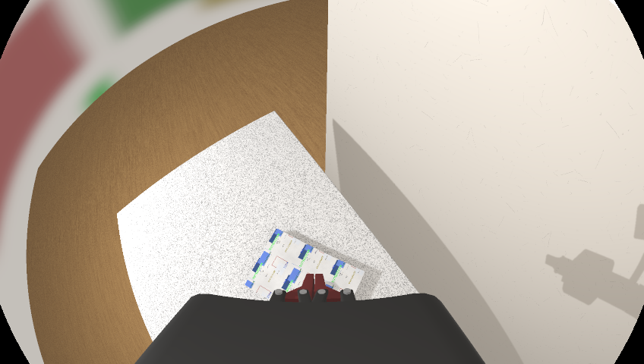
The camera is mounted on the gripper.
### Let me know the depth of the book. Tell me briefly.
17.1 in, roughly.

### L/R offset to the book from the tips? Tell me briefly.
Should be 2.4 in to the left.

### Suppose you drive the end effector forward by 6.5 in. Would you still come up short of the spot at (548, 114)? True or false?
false

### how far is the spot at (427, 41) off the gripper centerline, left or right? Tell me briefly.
It comes to 8.1 in to the right.

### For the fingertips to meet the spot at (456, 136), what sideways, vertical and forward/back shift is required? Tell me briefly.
Travel 11.3 in to the right, 5.3 in up and 10.5 in forward.

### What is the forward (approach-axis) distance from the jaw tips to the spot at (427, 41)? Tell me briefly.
8.5 in from the fingertips.

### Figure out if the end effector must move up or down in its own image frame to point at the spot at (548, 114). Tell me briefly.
Up from the camera's view.

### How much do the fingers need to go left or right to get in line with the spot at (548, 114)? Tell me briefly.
Estimate: 13.8 in to the right.

